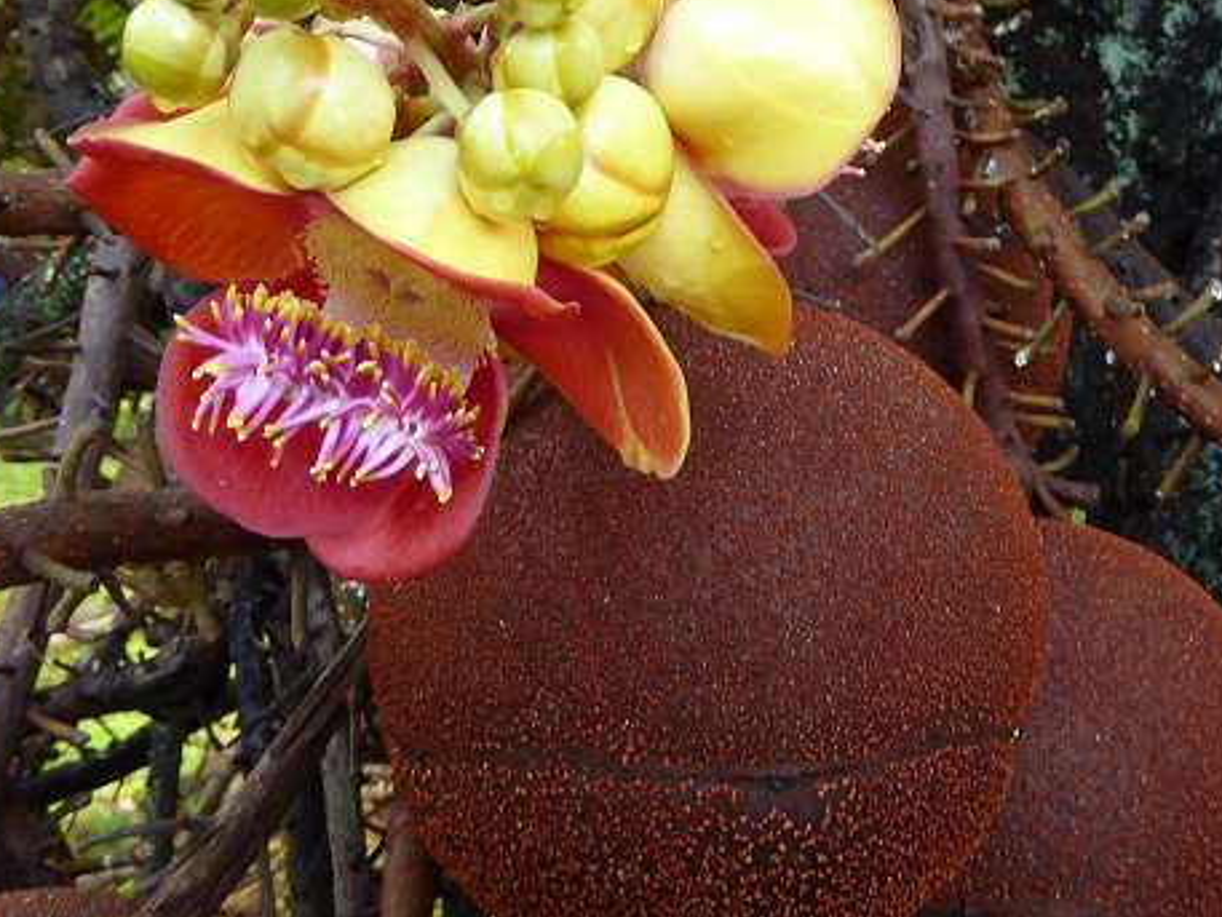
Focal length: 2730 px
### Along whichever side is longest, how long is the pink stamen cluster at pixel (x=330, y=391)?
6.0 centimeters

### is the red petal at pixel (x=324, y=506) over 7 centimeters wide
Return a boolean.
False

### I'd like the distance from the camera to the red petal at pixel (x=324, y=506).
50.1 centimeters

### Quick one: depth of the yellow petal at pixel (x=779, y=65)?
49.5 centimeters

